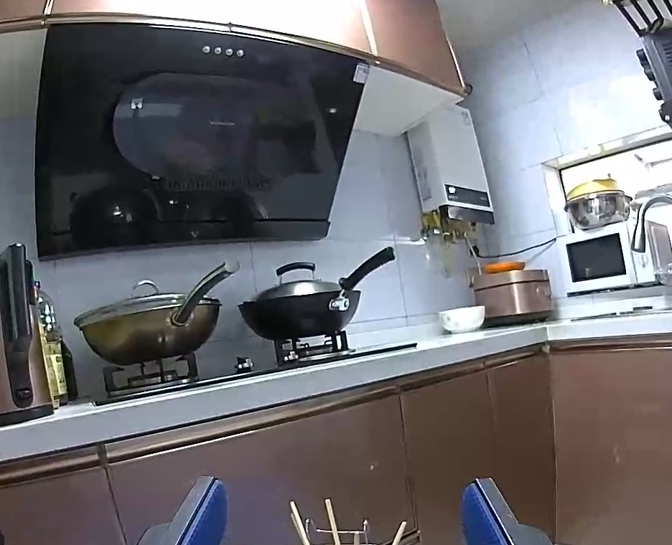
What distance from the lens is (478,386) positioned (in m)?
0.98

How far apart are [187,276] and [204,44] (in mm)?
647

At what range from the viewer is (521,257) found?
6.020 ft

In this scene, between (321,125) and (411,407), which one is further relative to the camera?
(321,125)

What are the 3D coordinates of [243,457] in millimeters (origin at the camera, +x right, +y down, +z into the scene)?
(-149, 286, 644)

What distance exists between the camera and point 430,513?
828mm

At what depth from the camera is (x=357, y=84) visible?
1238mm

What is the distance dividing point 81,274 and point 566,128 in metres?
1.86

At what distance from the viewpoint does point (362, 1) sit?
4.209ft

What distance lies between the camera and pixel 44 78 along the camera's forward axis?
0.79 m

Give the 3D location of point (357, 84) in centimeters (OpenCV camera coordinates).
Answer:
(6.1, -56.4, 123.8)

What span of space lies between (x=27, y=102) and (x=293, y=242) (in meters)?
0.97

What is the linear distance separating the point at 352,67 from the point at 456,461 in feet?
3.58

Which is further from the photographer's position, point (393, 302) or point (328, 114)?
point (393, 302)

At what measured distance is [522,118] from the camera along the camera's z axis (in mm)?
1822

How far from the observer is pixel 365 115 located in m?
1.58

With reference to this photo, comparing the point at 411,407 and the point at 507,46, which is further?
the point at 507,46
